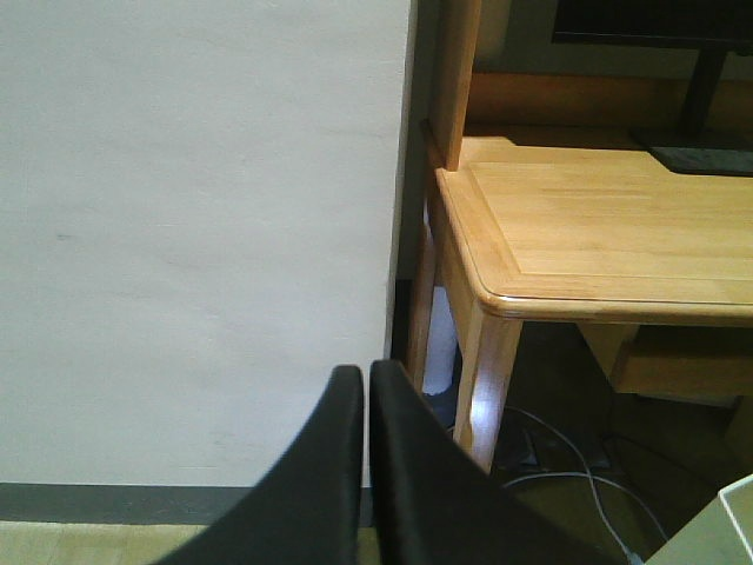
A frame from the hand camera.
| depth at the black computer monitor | 759mm |
